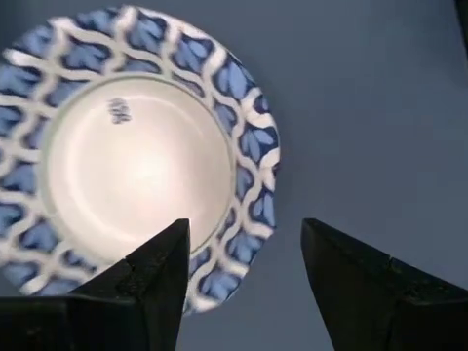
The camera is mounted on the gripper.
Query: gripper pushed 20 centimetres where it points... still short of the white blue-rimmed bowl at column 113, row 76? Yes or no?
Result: no
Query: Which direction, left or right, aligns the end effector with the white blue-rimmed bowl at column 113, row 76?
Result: left
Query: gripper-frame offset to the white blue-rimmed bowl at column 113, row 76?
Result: left: 7.2 centimetres, up: 4.9 centimetres, forward: 9.9 centimetres
